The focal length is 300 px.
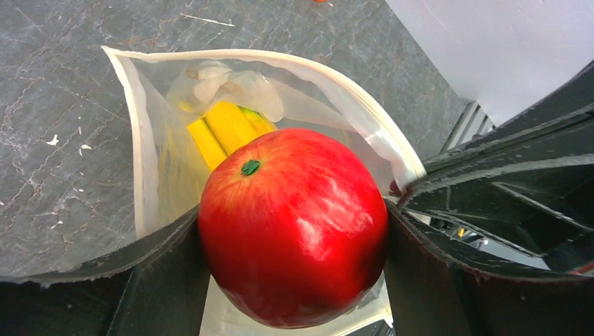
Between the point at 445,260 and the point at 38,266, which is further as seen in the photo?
the point at 38,266

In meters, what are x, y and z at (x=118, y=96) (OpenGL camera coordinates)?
(-0.190, 0.075, -0.312)

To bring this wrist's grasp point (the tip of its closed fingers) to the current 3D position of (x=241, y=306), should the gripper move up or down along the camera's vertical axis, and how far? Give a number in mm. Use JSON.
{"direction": "down", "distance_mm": 30}

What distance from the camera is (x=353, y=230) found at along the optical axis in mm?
99

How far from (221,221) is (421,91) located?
0.568m

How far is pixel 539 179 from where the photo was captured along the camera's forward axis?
119 mm

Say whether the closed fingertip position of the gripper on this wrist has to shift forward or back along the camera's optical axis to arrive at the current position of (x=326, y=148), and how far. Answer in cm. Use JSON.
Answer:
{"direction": "back", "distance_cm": 3.7}

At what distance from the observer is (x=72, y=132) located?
0.932 feet

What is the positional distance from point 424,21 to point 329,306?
2.178 feet

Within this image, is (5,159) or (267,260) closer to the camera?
(267,260)

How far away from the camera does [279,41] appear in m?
0.438

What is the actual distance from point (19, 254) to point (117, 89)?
0.171m

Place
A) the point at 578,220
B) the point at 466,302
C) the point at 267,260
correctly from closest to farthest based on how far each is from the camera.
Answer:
the point at 466,302 → the point at 267,260 → the point at 578,220

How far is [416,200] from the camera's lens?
11.8cm

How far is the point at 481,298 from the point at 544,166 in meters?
0.072

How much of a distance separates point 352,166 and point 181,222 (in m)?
0.067

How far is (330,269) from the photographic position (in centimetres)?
9.5

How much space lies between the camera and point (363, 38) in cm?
53.6

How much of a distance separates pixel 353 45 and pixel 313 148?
1.525 feet

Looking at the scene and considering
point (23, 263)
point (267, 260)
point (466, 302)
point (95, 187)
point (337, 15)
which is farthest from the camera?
point (337, 15)

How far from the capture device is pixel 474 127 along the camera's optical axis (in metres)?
0.637

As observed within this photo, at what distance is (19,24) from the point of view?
0.288 meters

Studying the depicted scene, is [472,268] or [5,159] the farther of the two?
[5,159]

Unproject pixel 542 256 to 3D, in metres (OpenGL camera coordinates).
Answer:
(0.110, -0.040, -0.137)

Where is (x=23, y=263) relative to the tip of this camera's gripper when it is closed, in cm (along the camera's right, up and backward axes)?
(-22.4, -5.8, -9.4)

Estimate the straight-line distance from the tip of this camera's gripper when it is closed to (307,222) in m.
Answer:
0.056

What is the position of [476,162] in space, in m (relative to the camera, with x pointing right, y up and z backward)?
(0.066, 0.002, -0.113)
